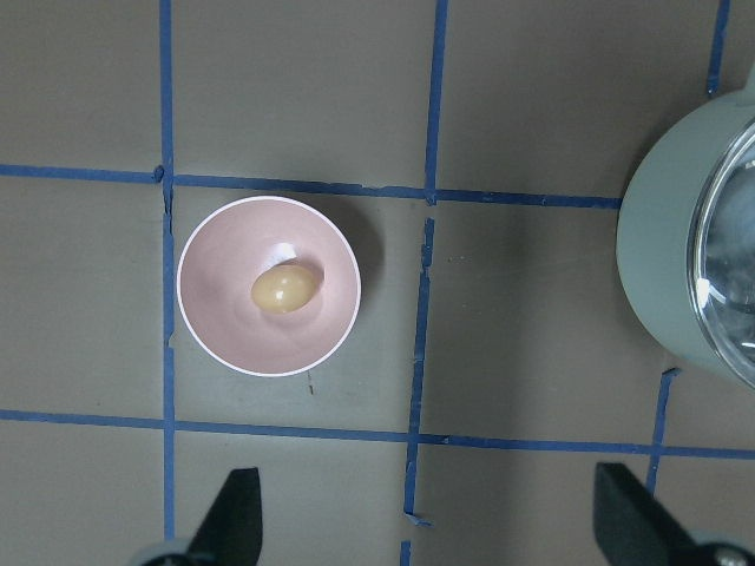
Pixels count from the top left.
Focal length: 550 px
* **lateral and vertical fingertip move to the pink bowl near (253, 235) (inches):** 5 to the left and 3 up
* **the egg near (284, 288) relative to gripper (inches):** 4 to the left, 1 up and 12 forward
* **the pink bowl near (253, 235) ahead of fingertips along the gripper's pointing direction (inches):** 13
